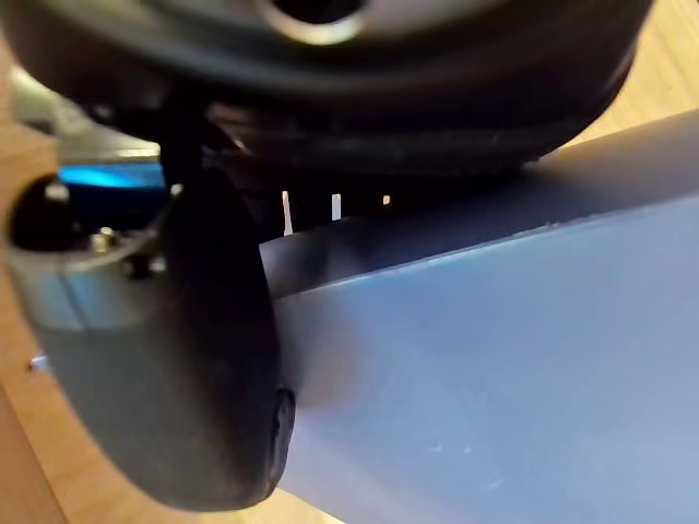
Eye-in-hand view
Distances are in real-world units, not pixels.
dist the spot at pixel 568,354 to the spot at pixel 440,456? Round it. Answer in a sentence. I'd say 5 cm.
What is the distance between the camera and the spot at pixel 357,301? Round it. Answer in a sentence. It's roughly 7 cm from the lens.
Could you check which is nearer to the camera, the spot at pixel 568,354 or the spot at pixel 440,456? Tell me briefly. The spot at pixel 568,354.
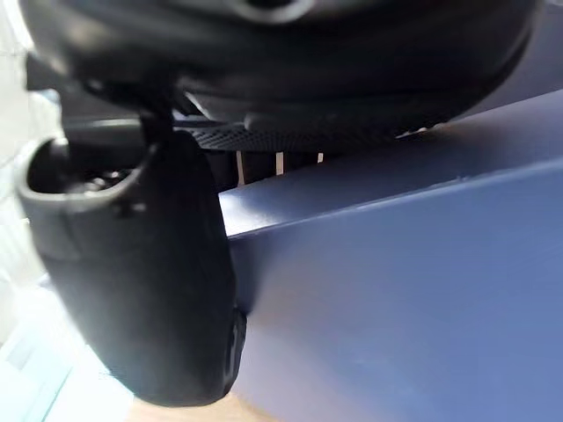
dist the spot at pixel 348,263 to the spot at pixel 341,70? Round it. Answer in a sentence. I'd say 4 cm.
What is the distance between the camera and the spot at pixel 341,70? Round it. Answer in a sentence. It's roughly 5 cm from the lens.
